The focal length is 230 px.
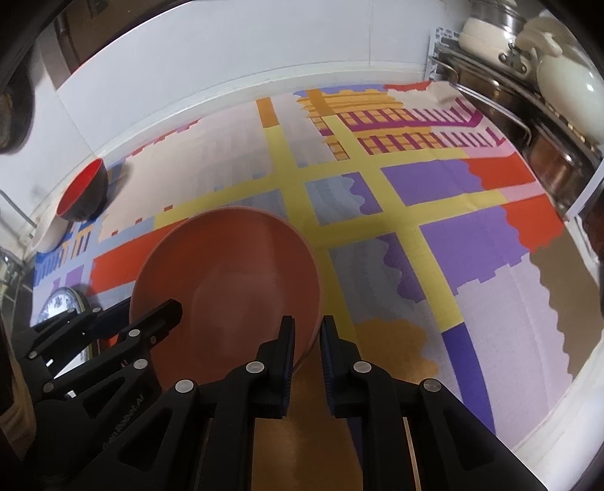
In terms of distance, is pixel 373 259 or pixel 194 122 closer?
pixel 373 259

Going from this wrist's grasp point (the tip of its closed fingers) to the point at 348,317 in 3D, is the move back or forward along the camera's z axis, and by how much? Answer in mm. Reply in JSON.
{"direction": "forward", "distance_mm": 33}

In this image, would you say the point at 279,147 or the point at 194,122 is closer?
the point at 279,147

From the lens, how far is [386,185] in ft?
0.720

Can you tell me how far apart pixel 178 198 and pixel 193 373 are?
20.4 cm

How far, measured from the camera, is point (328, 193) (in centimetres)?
22.0

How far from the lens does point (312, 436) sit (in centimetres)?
12.3

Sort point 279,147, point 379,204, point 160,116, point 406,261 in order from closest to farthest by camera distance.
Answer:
point 406,261 < point 379,204 < point 279,147 < point 160,116

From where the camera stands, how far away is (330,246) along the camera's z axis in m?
0.191

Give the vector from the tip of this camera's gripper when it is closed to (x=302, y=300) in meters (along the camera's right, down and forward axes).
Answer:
(-0.003, -0.012, 0.009)

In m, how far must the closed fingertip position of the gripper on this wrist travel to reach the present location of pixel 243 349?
0.056

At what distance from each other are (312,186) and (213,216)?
112mm

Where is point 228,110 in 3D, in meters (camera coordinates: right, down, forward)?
(-0.132, -0.256, 0.323)

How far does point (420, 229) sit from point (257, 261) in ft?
0.473

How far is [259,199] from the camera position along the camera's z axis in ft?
0.740

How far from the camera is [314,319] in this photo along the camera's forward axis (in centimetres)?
11.6

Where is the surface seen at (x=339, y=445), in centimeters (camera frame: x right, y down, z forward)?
(2.3, 12.3, 11.8)

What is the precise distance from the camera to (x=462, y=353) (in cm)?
13.7

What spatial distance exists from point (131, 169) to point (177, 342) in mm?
343

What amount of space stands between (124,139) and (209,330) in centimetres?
42.0

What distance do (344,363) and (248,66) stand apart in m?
0.431

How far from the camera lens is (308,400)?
13.6 centimetres

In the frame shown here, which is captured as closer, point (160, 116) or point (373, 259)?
point (373, 259)

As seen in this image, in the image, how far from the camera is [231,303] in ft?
0.536

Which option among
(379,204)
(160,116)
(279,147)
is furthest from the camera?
(160,116)

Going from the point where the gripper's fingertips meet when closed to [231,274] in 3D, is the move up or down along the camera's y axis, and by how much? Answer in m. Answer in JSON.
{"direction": "up", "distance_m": 0.026}

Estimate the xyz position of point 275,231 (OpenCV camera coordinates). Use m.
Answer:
(-0.020, -0.018, 0.149)
